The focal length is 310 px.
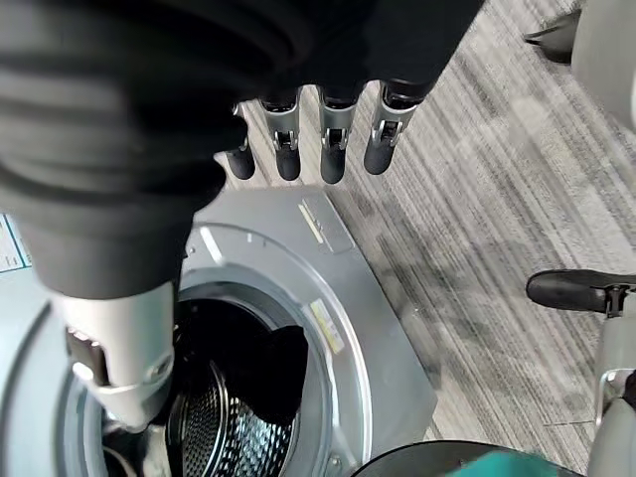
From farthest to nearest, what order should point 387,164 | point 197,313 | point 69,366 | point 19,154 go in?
point 197,313 → point 69,366 → point 387,164 → point 19,154

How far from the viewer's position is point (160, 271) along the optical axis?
71mm

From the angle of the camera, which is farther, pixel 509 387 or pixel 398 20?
pixel 509 387

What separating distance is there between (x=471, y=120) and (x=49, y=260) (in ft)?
2.05

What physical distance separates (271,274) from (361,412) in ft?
0.84

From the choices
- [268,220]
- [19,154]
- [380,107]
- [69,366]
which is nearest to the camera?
[19,154]

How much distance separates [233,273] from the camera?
45.6cm

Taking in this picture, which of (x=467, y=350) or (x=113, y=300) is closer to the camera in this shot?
(x=113, y=300)

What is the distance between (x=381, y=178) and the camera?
0.65 metres

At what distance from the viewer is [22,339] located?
10.79 inches

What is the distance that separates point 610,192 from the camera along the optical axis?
456 millimetres

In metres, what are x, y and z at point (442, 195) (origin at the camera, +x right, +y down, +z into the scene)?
(0.258, -0.108, 0.585)

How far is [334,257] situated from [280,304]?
15.7 centimetres

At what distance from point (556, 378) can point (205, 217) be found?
0.64 metres

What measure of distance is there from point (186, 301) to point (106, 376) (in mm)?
377

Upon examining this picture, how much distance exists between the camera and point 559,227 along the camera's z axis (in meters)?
0.50

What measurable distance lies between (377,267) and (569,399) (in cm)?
39.7

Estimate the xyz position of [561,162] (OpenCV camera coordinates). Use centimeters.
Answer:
(39.4, -13.9, 48.1)

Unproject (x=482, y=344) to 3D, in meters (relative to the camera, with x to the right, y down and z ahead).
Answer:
(0.340, 0.172, 0.600)

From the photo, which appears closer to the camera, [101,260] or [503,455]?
[101,260]

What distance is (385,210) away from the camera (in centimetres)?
65.5

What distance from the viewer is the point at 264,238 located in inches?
20.13

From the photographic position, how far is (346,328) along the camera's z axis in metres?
0.54
